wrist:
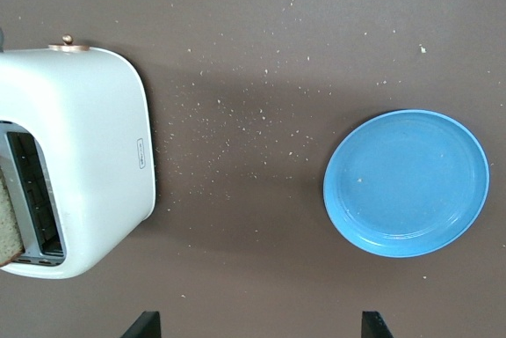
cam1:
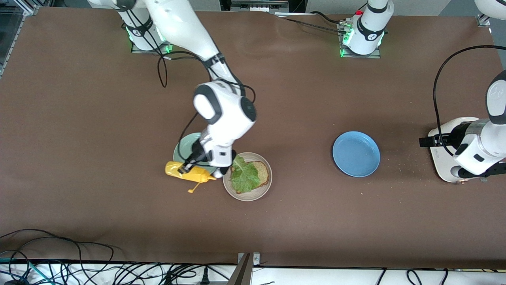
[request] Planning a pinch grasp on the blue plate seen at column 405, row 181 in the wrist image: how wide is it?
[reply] Roughly 19.8 centimetres.
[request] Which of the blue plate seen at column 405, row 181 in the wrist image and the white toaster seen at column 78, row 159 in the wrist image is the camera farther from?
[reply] The blue plate is the farther one.
